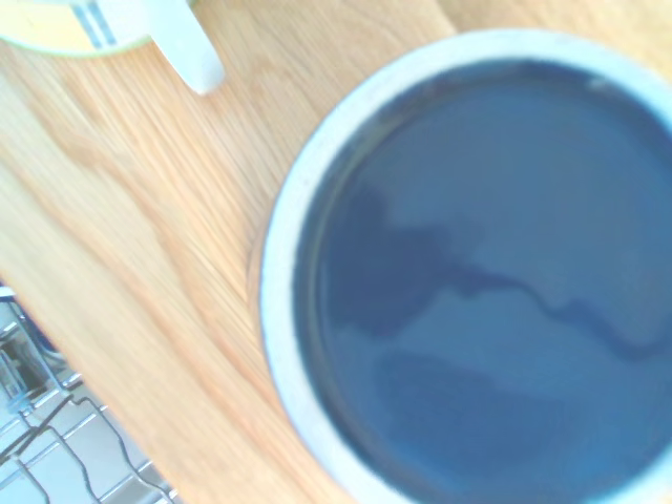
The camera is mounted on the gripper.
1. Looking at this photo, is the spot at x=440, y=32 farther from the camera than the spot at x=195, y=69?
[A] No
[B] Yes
[B]
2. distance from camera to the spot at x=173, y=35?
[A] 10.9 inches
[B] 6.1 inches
[B]
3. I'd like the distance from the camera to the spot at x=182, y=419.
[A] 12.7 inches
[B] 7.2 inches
[B]
